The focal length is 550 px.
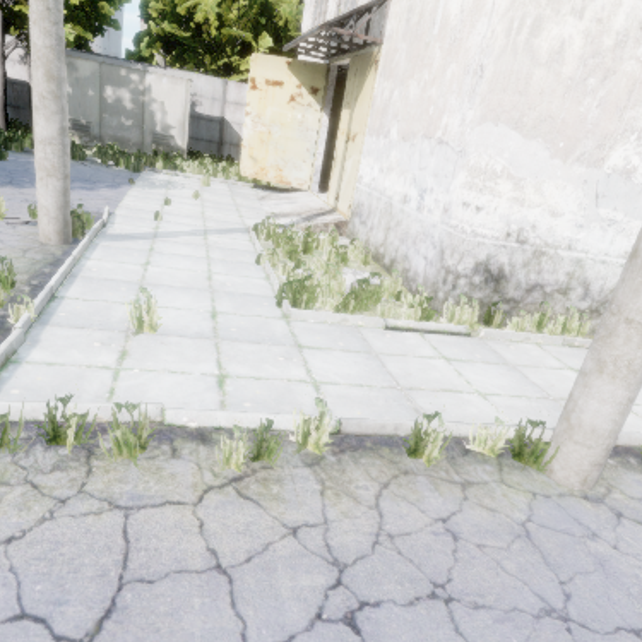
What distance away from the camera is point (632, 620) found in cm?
327

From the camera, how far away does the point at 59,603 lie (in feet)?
8.79

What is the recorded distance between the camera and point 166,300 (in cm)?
760

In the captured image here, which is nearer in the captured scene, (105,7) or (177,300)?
(177,300)

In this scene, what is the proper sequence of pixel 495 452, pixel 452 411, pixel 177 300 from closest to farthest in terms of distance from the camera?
pixel 495 452 < pixel 452 411 < pixel 177 300

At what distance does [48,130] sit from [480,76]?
657cm

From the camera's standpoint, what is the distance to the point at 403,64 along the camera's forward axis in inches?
480

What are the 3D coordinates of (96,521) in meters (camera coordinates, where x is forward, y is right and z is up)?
(3.31, -1.42, -1.28)

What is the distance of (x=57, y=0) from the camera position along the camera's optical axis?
27.6 feet

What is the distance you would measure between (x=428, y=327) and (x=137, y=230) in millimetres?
6465

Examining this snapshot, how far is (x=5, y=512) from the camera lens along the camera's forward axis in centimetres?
325

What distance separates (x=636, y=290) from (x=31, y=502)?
4569 mm

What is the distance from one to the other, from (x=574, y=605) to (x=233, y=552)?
7.26ft

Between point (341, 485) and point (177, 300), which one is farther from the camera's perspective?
point (177, 300)

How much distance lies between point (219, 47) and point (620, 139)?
24.8 metres

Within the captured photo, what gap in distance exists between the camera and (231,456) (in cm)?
426

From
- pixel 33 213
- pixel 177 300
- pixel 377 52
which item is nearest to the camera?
pixel 177 300

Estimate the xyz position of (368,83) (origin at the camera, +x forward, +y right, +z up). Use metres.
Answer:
(14.35, 1.15, 5.65)

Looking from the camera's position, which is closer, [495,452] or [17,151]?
[495,452]

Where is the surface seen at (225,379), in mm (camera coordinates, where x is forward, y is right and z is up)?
(5579, -987, -628)

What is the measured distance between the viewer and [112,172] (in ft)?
62.0

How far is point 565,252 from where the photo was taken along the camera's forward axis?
909 centimetres

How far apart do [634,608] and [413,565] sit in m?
1.47
